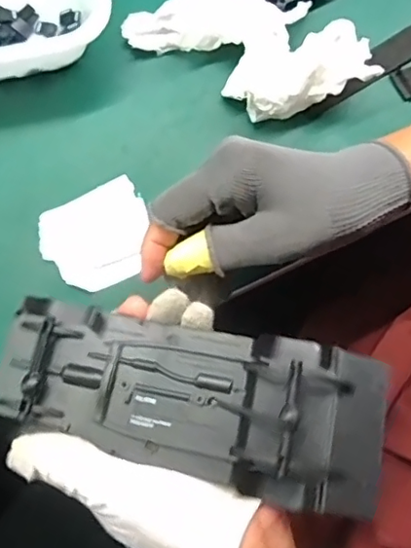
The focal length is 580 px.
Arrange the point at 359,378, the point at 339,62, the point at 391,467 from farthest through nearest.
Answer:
the point at 339,62
the point at 391,467
the point at 359,378

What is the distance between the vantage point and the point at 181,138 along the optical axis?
43.8 centimetres

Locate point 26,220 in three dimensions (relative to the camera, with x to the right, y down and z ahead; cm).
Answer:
(-13.2, -4.0, 42.4)

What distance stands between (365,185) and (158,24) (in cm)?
22.6

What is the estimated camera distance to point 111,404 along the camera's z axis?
297mm

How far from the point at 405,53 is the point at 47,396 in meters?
0.365

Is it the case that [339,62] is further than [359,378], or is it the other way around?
[339,62]

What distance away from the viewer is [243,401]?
0.291m

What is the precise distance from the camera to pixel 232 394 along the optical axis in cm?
29.3

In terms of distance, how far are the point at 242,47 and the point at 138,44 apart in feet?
0.276

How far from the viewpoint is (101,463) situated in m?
0.285

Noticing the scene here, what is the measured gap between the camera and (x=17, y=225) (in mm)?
424

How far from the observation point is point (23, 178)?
1.404 feet

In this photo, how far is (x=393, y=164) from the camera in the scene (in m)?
0.329

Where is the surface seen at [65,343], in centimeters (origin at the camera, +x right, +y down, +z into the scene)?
(-7.4, 3.6, 30.9)

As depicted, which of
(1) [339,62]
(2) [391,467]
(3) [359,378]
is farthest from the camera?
(1) [339,62]

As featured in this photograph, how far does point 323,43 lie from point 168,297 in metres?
0.242

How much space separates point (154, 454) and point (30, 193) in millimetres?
228

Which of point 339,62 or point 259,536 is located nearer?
point 259,536

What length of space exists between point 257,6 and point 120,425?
31.7 cm

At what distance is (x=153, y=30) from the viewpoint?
1.450ft

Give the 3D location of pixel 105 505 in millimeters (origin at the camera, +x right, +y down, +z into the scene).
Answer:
(-46, 106, 275)

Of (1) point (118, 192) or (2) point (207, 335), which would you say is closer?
(2) point (207, 335)
